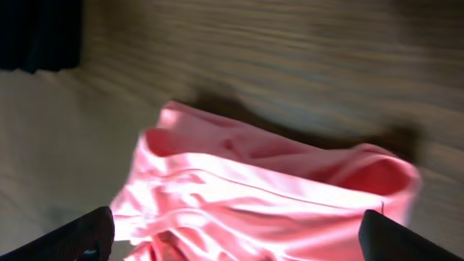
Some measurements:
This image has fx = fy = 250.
Q1. Distance the end effector must still advance to draw level with the black cloth at 37,24? Give it in mm. Answer in a sentence.
A1. To be level with the black cloth at 37,24, the gripper must still advance 260 mm.

Q2. What two moves in the plane at right angles to the fingers would put the TCP in line with the black cloth at 37,24? Give it in mm. Answer in a sentence.
A2. Depth aside, aligning with the black cloth at 37,24 needs a move of 248 mm to the left and 72 mm up.

Q3. Sideways adjustment for the pink cloth at 258,199? Give it in mm. Answer in a sentence.
A3. Measured sideways from the fingers, the position of the pink cloth at 258,199 is 16 mm to the right.

Q4. How much reach is still needed along the approach axis to get level with the pink cloth at 258,199? Give it in mm. Answer in a sentence.
A4. To be level with the pink cloth at 258,199, the gripper must still advance 80 mm.

